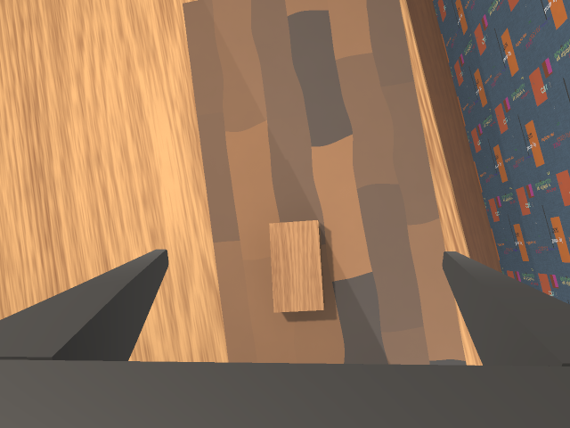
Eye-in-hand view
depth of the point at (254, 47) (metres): 0.519
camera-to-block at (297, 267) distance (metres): 0.453
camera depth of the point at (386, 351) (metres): 0.469
